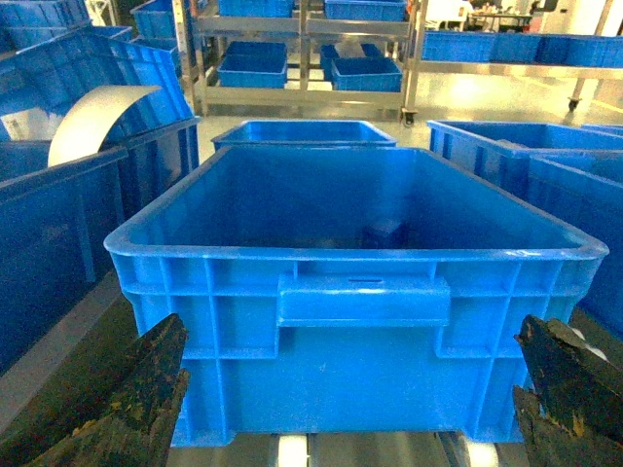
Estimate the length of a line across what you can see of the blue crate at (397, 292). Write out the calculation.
Actual size: about 29.1 cm
Endpoints: (127, 297), (586, 290)
Apparent size = sqrt((586 - 127)^2 + (297 - 290)^2) = 459 px
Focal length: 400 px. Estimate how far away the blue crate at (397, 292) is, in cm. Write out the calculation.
Depth = focal length * actual size / apparent size = 400 * 29.1 / 459 = 25.4 cm
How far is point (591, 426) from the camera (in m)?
0.07
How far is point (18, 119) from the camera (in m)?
0.61
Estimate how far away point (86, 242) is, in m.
0.49
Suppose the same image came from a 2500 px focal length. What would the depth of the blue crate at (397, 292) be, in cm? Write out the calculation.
Depth = focal length * actual size / apparent size = 2500 * 29.1 / 459 = 158.5 cm
